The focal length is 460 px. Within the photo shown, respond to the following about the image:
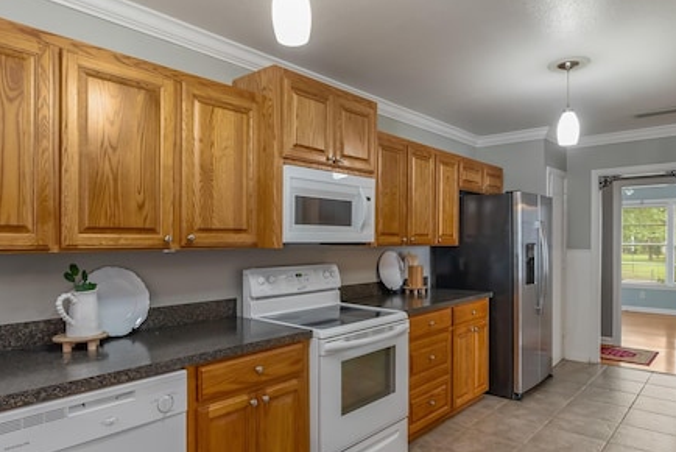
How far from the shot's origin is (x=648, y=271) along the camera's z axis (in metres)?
8.47

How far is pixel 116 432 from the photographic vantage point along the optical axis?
155cm

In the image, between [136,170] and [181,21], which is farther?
[181,21]

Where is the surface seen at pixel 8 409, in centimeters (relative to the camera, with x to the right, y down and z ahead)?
(-96, 54, 134)

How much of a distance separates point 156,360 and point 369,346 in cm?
116

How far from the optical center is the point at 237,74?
9.08 feet

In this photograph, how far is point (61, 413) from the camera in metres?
1.43

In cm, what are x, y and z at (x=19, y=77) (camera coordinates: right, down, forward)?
(-112, -52, 168)

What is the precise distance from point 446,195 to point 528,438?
1.92 meters

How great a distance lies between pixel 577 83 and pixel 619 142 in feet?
6.31

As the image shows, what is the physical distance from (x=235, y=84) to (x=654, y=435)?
11.7ft

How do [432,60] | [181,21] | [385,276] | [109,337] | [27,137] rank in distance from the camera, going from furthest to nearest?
[385,276] > [432,60] > [181,21] > [109,337] > [27,137]

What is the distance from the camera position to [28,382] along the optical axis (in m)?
1.45

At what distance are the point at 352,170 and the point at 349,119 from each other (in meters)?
0.31

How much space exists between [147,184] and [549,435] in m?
2.97

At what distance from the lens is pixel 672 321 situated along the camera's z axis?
7380 mm

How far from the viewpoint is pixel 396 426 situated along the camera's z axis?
269 cm

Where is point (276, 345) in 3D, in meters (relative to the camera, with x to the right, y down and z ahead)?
(-0.28, 0.54, 2.07)

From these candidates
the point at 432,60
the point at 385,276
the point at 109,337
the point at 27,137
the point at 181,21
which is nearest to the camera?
the point at 27,137

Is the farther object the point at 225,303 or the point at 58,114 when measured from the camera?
the point at 225,303

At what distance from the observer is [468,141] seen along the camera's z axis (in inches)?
192

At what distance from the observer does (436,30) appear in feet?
8.28

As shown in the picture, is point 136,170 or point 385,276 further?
point 385,276
